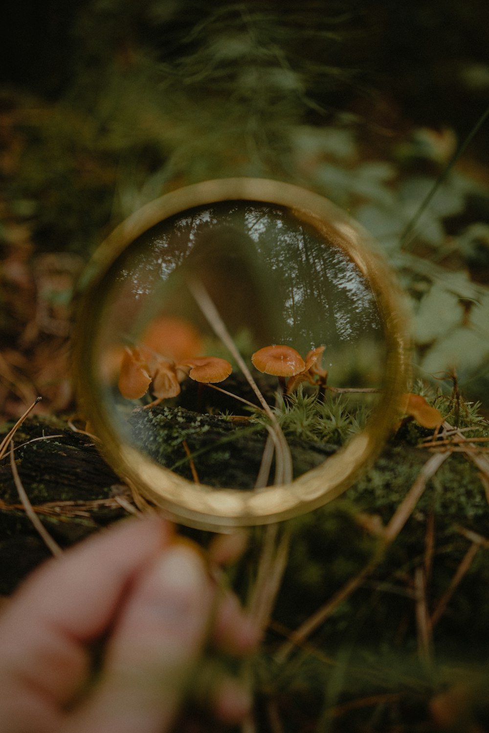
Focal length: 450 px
What is the length of the mushroom cap at (173, 338) at its widest or tallest, whichever is longer in centimeters? Round it. -> 2 cm
What distance separates the mushroom cap at (173, 338) from the camera in centimeters? Round it. -> 14 cm
What is the true 3D distance from the mushroom cap at (173, 338) to the pine needle at (29, 507) in centimeters? Round it. -> 6 cm
